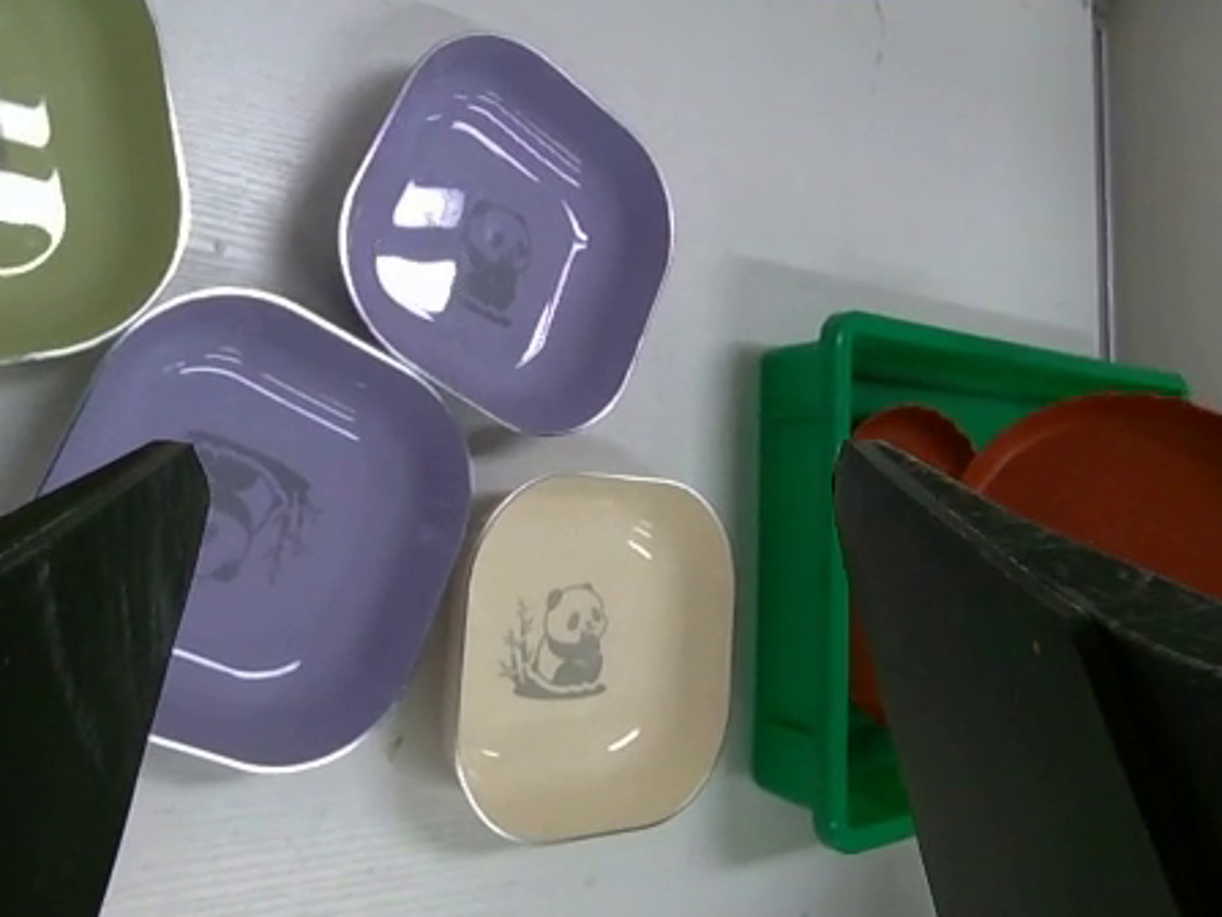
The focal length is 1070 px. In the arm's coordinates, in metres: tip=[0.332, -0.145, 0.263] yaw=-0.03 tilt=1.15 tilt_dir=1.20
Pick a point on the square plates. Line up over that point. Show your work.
Square plates: at (511, 238)
Where the gripper would land: (83, 484)
Error right in the image ≈ 0.167 m
Error up in the image ≈ 0.106 m
Image right, in the arm's axes = (cos(yaw), sin(yaw)) = (cos(-0.03), sin(-0.03)) = (1.000, -0.030)
Image up, in the arm's axes = (-sin(yaw), cos(yaw)) = (0.030, 1.000)
Move = error right × image right + error up × image up = 0.167 × (1.000, -0.030) + 0.106 × (0.030, 1.000) = (0.170, 0.101) m
Target = tip + move = (0.332, -0.145) + (0.170, 0.101) = (0.502, -0.044) m
Distance to move = √(0.170² + 0.101²) = 0.198 m
Lined up before the move (within 0.02 m)? 0.198 ≥ 0.02, so no
